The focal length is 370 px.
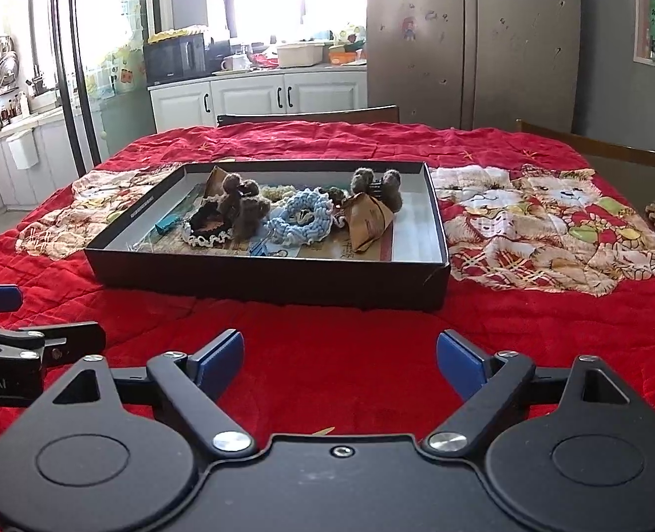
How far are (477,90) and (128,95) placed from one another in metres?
1.96

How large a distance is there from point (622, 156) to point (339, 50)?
5.151 feet

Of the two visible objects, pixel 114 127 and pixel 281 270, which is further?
pixel 114 127

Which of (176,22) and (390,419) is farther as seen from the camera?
(176,22)

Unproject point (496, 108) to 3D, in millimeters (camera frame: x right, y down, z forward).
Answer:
(685, -635, 1288)

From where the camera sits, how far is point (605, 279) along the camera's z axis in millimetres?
269

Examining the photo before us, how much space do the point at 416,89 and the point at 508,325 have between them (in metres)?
1.34

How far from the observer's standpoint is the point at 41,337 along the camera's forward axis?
0.12 metres

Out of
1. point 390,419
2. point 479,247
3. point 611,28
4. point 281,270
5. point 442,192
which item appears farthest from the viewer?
point 611,28

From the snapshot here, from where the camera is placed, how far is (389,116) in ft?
2.54

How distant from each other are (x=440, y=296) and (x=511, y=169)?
1.111ft

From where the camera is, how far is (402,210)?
0.38 metres

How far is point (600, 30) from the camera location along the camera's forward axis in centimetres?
92.5

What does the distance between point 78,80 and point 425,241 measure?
6.588 ft

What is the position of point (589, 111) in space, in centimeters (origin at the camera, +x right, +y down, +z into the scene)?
(108.6, -62.7, 114.1)

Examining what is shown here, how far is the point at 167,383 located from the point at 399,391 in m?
0.16

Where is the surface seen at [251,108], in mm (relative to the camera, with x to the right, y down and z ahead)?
(-421, -853, 1854)

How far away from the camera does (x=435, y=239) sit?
30.2 cm

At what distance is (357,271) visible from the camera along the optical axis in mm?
247

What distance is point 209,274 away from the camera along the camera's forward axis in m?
0.27

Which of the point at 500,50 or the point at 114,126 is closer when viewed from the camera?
the point at 500,50

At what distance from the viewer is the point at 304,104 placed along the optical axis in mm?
1792

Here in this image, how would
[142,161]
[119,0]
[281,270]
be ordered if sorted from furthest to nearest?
[119,0] > [142,161] > [281,270]
